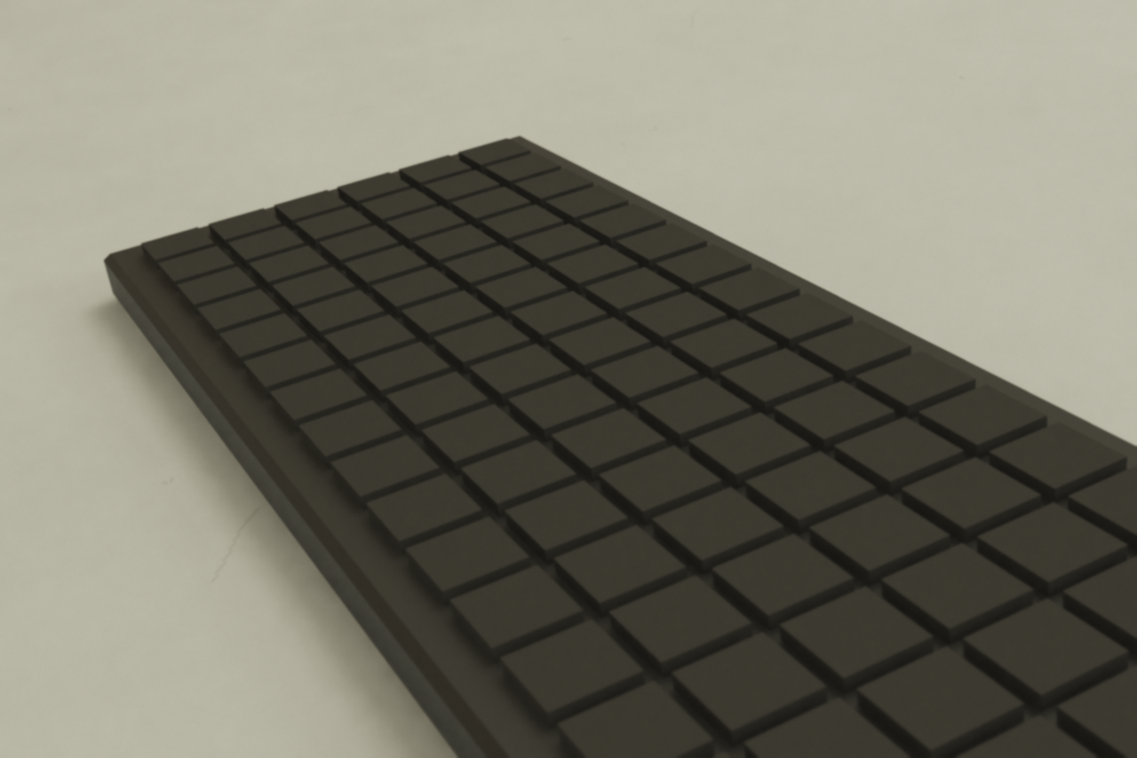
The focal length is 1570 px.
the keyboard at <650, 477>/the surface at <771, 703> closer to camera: the surface at <771, 703>
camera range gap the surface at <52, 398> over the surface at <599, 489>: 9.9 cm
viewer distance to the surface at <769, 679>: 22.5 cm
